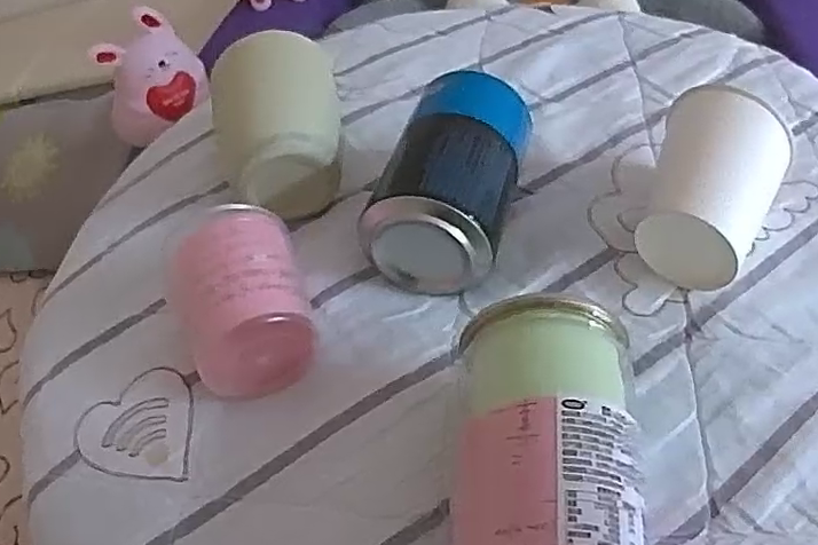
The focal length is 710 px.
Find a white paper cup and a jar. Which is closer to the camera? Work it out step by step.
White paper cup: at (724, 156), depth ≈ 29.5 cm
Jar: at (547, 512), depth ≈ 20.1 cm
Comparison: 20.1 < 29.5
Answer: jar
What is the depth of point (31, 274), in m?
1.067
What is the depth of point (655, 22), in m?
0.484
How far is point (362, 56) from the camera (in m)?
0.492
